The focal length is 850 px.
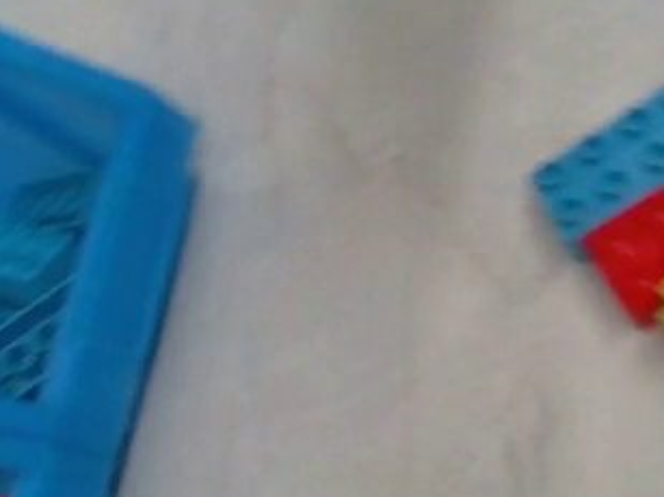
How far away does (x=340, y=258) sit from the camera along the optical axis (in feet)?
1.145

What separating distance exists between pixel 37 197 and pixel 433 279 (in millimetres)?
226

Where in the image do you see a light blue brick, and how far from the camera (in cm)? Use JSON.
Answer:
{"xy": [641, 160], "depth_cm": 26.8}

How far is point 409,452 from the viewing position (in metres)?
0.295

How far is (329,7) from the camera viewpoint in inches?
16.35

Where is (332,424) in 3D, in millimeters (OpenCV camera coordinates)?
(0, 67, 318)

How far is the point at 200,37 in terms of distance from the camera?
0.466 metres

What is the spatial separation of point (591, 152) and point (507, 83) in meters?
0.068

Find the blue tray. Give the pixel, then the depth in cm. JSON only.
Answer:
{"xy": [89, 454], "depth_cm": 33.5}

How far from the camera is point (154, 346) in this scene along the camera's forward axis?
0.388 meters

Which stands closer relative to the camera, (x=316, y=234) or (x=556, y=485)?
(x=556, y=485)

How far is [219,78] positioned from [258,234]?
4.04 inches

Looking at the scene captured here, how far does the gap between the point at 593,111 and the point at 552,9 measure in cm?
5.4

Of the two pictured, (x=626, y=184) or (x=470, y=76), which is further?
(x=470, y=76)

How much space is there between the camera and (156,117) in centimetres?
37.2

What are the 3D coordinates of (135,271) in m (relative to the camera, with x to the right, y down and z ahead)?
(-0.081, 0.010, 0.360)

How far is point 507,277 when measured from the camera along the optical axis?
0.989 feet

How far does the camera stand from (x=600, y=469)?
0.834 ft

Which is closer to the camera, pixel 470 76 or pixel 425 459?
pixel 425 459
